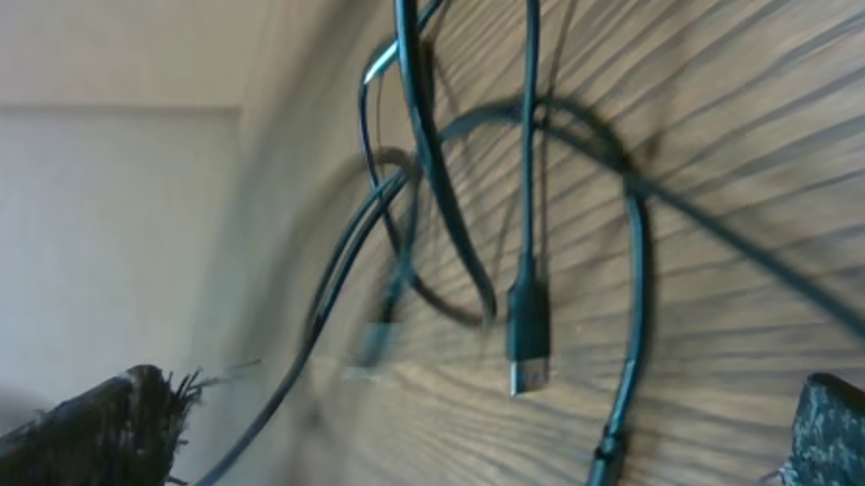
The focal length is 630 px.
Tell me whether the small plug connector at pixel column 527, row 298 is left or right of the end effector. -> Right
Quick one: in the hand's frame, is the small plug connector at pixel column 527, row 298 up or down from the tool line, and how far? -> 6.2 cm down
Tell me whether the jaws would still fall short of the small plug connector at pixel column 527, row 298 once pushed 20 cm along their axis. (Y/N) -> N
